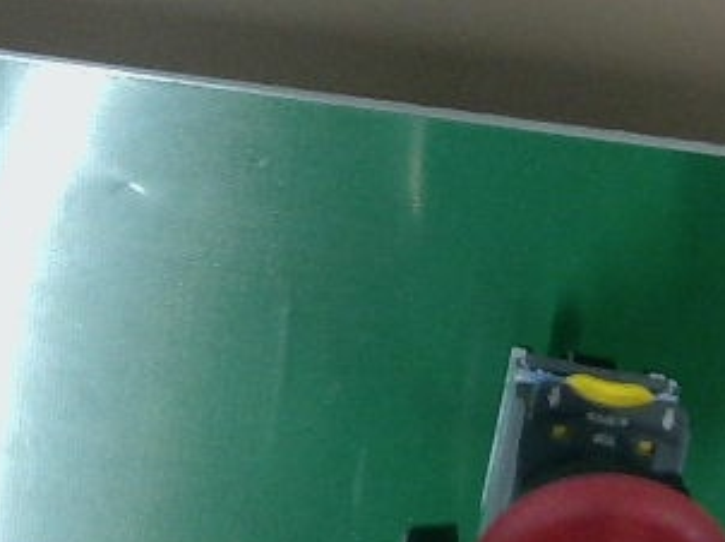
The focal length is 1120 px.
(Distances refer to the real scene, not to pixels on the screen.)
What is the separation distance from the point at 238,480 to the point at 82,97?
0.085 metres

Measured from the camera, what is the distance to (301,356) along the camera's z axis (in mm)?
235

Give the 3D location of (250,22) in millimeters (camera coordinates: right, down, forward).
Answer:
(-29, -65, 294)

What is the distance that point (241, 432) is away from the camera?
240 mm

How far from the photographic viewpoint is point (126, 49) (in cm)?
30.0

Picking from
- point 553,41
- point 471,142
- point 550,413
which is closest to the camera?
point 550,413

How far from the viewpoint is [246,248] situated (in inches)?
9.18

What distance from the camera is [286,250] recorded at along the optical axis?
23.2cm

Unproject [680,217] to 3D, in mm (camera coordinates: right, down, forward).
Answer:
(64, -11, 218)

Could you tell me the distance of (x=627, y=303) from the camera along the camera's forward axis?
0.223 m

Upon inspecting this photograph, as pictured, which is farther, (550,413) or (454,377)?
(454,377)

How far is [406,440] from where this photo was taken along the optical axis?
0.771ft

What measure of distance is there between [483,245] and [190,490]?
0.080 m

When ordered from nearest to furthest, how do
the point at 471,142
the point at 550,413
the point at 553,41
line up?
the point at 550,413, the point at 471,142, the point at 553,41

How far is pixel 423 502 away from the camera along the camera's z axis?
0.777ft

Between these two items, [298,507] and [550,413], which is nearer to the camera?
[550,413]

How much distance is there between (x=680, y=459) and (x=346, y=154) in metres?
0.093

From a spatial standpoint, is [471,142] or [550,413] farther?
[471,142]

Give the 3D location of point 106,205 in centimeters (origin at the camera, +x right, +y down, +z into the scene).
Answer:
(-5.1, -1.4, 23.6)

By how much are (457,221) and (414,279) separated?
0.049 ft

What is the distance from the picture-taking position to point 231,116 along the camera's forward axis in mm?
228

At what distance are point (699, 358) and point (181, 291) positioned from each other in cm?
10.7
